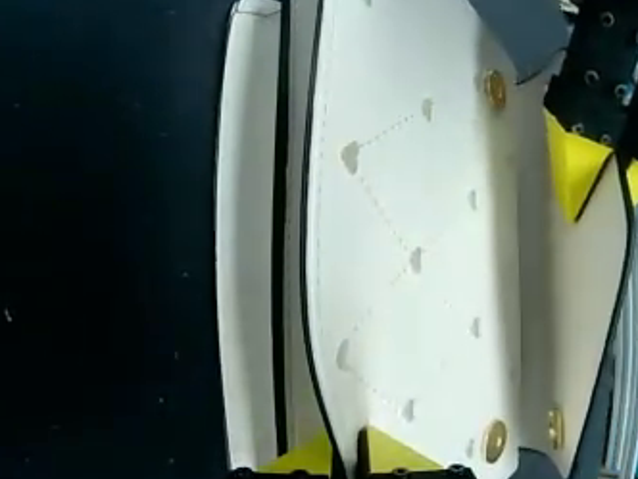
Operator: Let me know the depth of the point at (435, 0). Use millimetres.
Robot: 127 millimeters.
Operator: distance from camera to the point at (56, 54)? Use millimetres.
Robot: 97 millimeters.
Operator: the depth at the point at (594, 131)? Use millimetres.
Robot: 110 millimeters.
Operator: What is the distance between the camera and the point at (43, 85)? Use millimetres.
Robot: 95 millimeters.
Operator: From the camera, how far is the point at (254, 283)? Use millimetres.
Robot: 126 millimeters.
